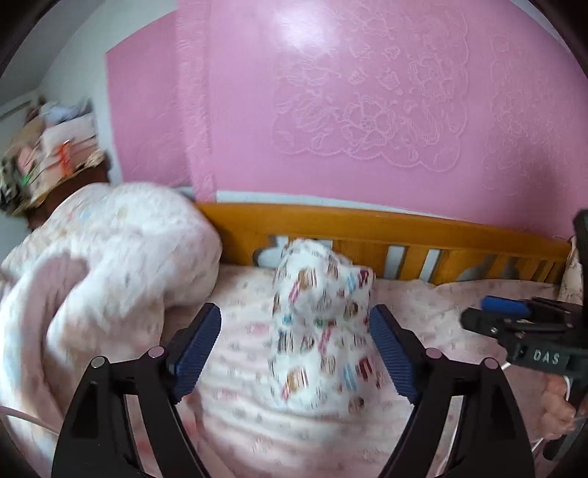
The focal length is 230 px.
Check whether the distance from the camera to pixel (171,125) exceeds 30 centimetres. yes
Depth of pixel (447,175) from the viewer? 36.8 centimetres
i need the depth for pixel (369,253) 45.8 centimetres
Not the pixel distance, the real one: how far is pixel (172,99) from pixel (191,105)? 19.6 centimetres
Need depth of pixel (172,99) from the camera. 48.5 centimetres
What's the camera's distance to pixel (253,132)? 41.0 centimetres
